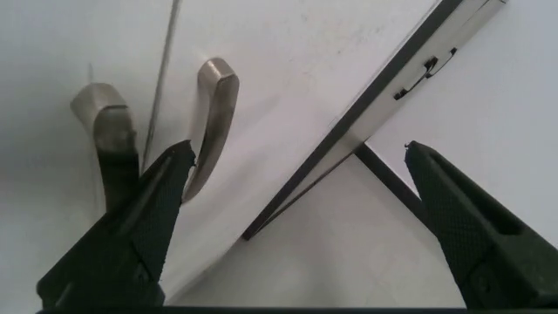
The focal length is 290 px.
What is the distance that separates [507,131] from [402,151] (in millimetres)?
325

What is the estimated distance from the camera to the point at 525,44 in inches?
29.80

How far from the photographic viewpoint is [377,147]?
3.700ft

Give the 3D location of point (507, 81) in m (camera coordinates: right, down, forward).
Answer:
(0.661, -0.227, 0.806)

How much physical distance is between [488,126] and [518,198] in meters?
0.258

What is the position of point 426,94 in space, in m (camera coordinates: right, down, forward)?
(0.498, -0.221, 0.946)

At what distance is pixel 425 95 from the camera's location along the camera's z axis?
3.113ft

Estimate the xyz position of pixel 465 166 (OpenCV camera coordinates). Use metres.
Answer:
(0.639, 0.020, 0.962)

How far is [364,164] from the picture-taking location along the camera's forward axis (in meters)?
1.201

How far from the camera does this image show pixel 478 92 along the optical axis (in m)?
0.858

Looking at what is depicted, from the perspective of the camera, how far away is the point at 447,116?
3.059ft

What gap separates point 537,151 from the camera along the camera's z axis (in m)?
0.828

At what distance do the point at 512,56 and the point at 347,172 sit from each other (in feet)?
2.032

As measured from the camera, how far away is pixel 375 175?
3.900 feet

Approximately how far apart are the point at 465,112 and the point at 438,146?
5.65 inches

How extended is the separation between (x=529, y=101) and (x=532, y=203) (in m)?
0.331

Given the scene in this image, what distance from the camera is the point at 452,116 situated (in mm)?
924

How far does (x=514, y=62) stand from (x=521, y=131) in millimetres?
204
